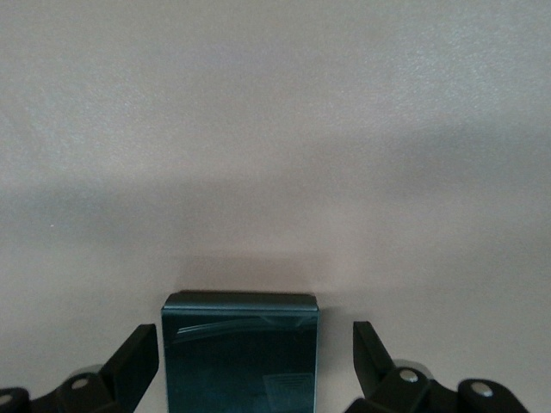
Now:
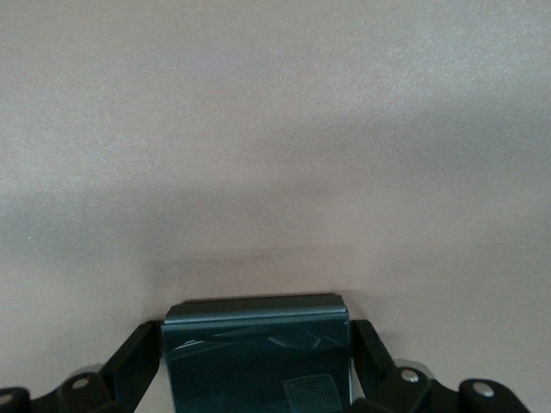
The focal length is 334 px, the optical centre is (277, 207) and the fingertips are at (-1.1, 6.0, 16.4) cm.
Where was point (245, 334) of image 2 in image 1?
[232, 326]
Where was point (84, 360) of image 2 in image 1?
[91, 334]
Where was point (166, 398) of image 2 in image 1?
[161, 379]
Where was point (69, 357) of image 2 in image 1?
[77, 330]
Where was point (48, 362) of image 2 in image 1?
[58, 333]
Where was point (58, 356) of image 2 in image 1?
[68, 329]
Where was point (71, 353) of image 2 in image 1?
[79, 327]
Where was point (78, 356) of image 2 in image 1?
[85, 330]
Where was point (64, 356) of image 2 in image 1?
[72, 329]
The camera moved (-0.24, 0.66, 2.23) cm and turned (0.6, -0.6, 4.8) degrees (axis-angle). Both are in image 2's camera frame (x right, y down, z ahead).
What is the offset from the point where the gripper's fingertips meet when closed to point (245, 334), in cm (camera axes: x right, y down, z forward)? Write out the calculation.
In image 1: (232, 326)
Lens distortion: small
Corrected for the turn = (232, 326) rotated by (-0.6, 0.6, -4.8) degrees = (246, 333)
Parallax in x = 246 - 245 = 1 px, too small to triangulate
Depth by eye ≈ 12.5 cm
Right of the camera = (x - centre x) * depth / focal length = (245 - 277) * 12.5 / 334 = -1.2 cm
Down from the camera = (y - centre y) * depth / focal length = (334 - 207) * 12.5 / 334 = 4.8 cm
Offset = (right, down, depth) - fingertips = (-1.2, 4.8, 12.5) - (-1.1, 6.0, 16.4) = (-0.1, -1.2, -3.9) cm
Between the fingers? maybe
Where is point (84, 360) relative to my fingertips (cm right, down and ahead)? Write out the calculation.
In image 1: (91, 334)
Lens distortion: small
Corrected for the turn = (91, 334) rotated by (-0.6, 0.6, -4.8) degrees = (106, 352)
Parallax in x = 106 - 84 = 22 px
Pixels from centre = 106 - 277 = -171 px
Depth = (focal length * move right - pixels from centre * move ahead) / parallax = (334 * (-0.24) - (-171) * 2.23) / 22 = (-80.16 - (-381.33)) / 22 = 301.17 / 22 = 13.7 cm
Right of the camera = (x - centre x) * depth / focal length = (84 - 277) * 13.7 / 334 = -7.9 cm
Down from the camera = (y - centre y) * depth / focal length = (360 - 207) * 13.7 / 334 = 6.3 cm
Offset = (right, down, depth) - fingertips = (-7.9, 6.3, 13.7) - (-1.1, 6.0, 16.4) = (-6.8, 0.3, -2.7) cm
Between the fingers? no
